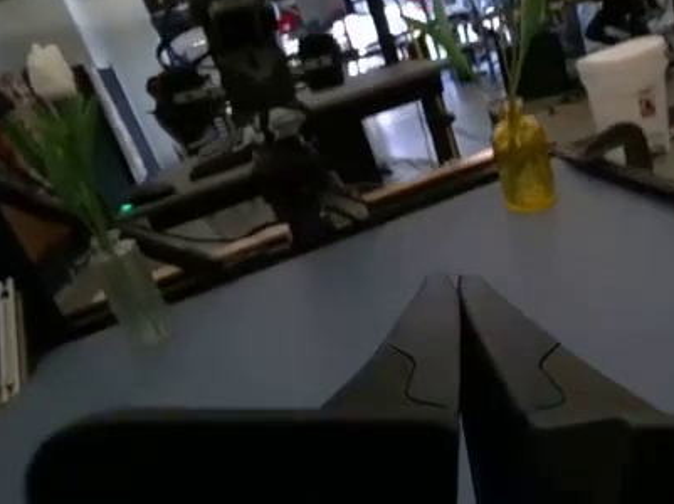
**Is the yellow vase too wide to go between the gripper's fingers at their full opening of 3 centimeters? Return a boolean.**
true

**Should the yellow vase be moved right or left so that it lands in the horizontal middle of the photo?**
left

